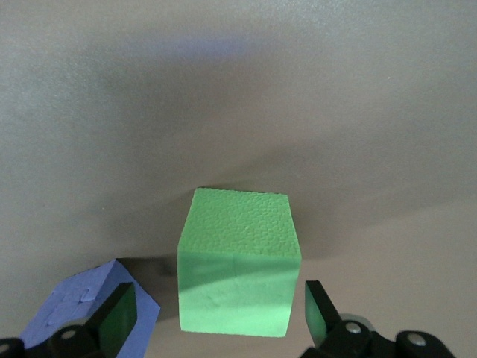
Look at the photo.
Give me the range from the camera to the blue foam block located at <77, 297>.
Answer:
19.6 cm
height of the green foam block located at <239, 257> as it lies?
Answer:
6.1 cm
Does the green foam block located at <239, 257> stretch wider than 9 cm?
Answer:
No
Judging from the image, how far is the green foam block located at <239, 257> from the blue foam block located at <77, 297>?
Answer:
13.3 cm
